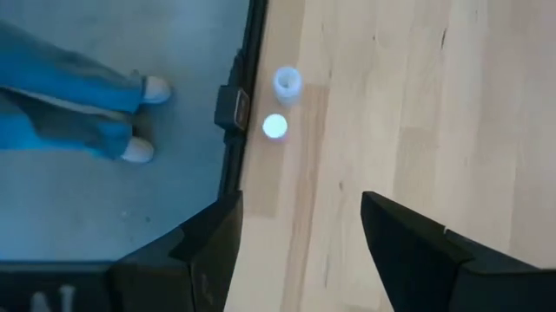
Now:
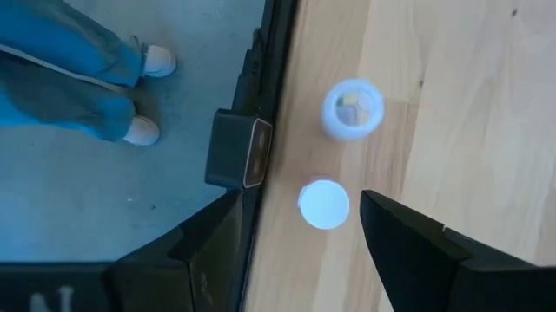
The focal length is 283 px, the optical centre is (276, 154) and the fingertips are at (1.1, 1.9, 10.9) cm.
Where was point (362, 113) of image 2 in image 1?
[290, 78]
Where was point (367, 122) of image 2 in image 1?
[294, 84]
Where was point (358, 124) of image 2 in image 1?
[290, 86]
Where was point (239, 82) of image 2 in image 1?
[231, 72]
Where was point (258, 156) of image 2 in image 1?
[242, 111]
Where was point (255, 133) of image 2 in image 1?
[240, 97]
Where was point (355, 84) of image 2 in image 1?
[287, 68]
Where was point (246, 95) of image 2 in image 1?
[236, 79]
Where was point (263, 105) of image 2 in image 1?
[244, 89]
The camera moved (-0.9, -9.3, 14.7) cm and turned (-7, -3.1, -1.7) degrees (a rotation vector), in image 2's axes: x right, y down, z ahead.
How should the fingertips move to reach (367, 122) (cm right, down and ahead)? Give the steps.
Match in image 1: (294, 84)
Lens distortion: small
Corrected for the turn = (294, 84) rotated by (7, 3.1, 1.7) degrees = (313, 46)
Shift in y = 46 - 122 = -76 px
Pixels from centre = 46 - 154 = -108 px
Depth = (focal length * move down - pixels from centre * move ahead) / shift = (283 * (-9.3) - (-108) * 14.7) / (-76) = (-2631.9 - (-1587.6)) / (-76) = -1044.3 / (-76) = 13.7 cm
Right of the camera = (x - centre x) * depth / focal length = (367 - 276) * 13.7 / 283 = 4.4 cm
Down from the camera = (y - centre y) * depth / focal length = (122 - 154) * 13.7 / 283 = -1.5 cm
From the fingertips = (right, down, depth) - fingertips = (4.4, -1.5, 13.7) - (1.1, 1.9, 10.9) = (3.3, -3.4, 2.8) cm
Would the fingertips close on that exact spot? no
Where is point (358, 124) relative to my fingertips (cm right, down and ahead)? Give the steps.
Match in image 1: (290, 86)
Lens distortion: small
Corrected for the turn = (290, 86) rotated by (7, 3.1, 1.7) degrees = (309, 48)
Shift in y = 48 - 124 = -76 px
Pixels from centre = 48 - 154 = -106 px
Depth = (focal length * move down - pixels from centre * move ahead) / shift = (283 * (-9.3) - (-106) * 14.7) / (-76) = (-2631.9 - (-1558.2)) / (-76) = -1073.7 / (-76) = 14.1 cm
Right of the camera = (x - centre x) * depth / focal length = (358 - 276) * 14.1 / 283 = 4.1 cm
Down from the camera = (y - centre y) * depth / focal length = (124 - 154) * 14.1 / 283 = -1.5 cm
From the fingertips = (right, down, depth) - fingertips = (4.1, -1.5, 14.1) - (1.1, 1.9, 10.9) = (3.0, -3.4, 3.2) cm
Would the fingertips close on that exact spot? no
